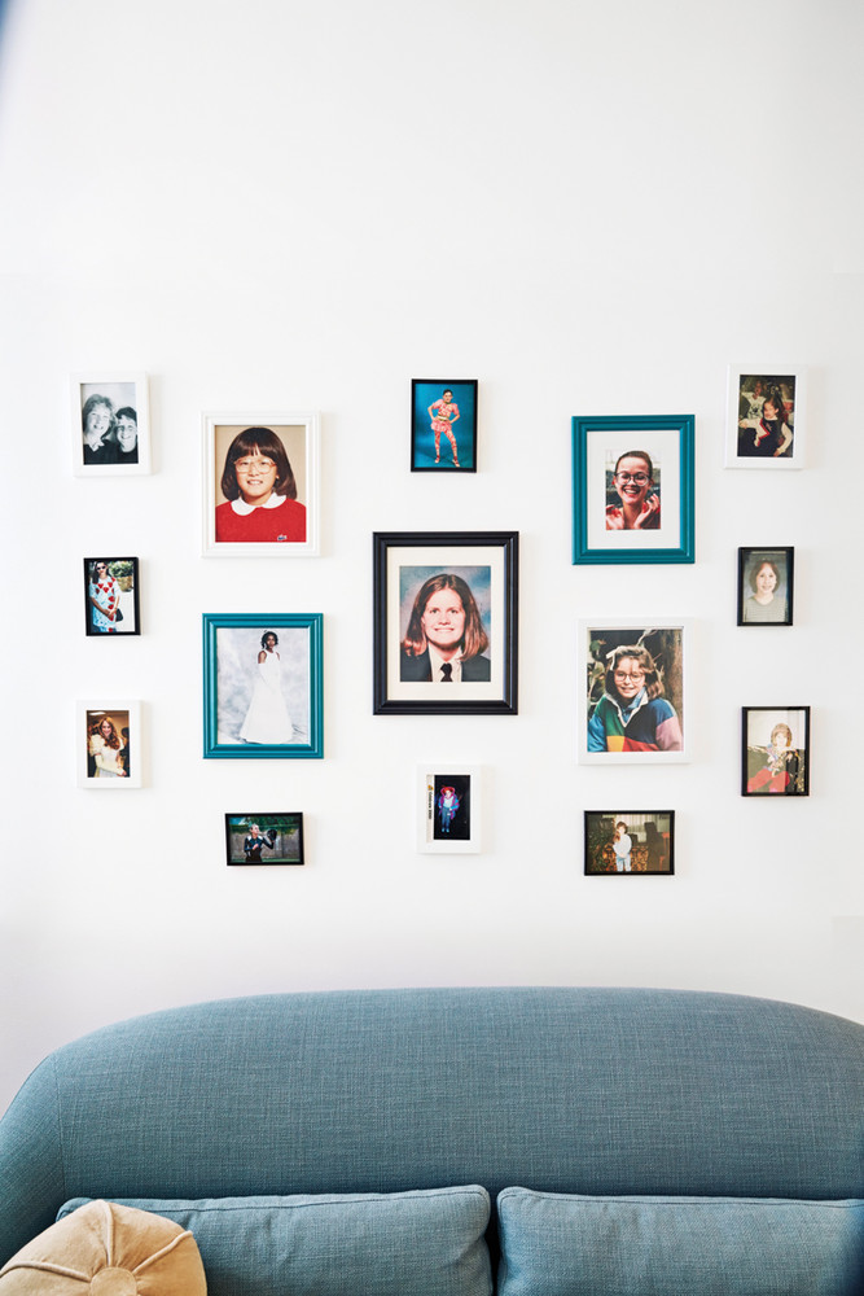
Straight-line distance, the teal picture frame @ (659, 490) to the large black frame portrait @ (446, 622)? 0.5 metres
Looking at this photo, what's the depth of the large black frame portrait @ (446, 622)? 1.9 metres
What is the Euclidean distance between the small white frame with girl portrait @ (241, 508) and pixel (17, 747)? 0.7 metres
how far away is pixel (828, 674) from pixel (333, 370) 1.1 metres
